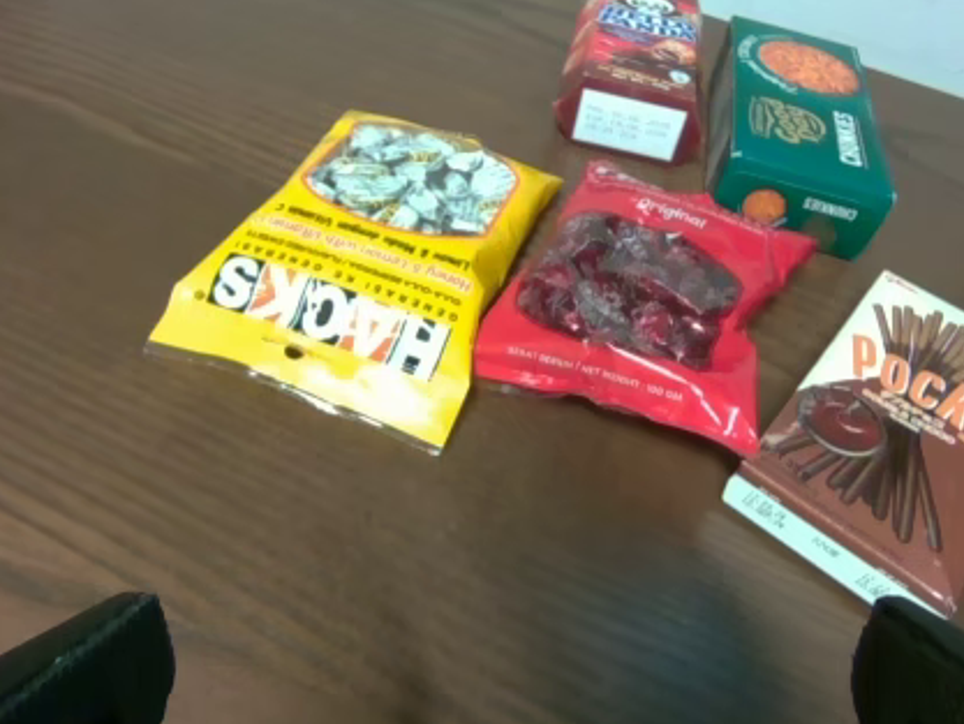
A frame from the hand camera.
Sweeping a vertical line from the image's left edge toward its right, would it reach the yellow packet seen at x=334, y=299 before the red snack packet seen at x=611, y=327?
Yes
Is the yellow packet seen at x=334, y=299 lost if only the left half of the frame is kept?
No
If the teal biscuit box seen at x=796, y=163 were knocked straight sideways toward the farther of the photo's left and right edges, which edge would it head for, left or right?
Left
